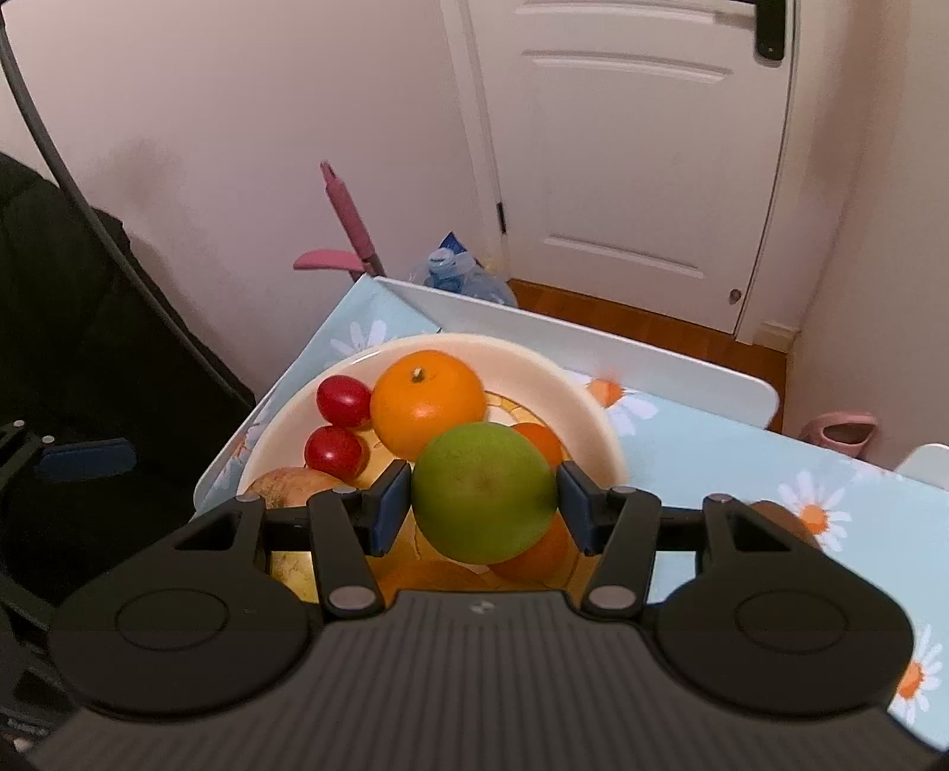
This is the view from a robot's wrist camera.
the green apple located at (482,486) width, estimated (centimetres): 4
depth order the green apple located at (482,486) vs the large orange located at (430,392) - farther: large orange
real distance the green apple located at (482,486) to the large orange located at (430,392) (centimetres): 10
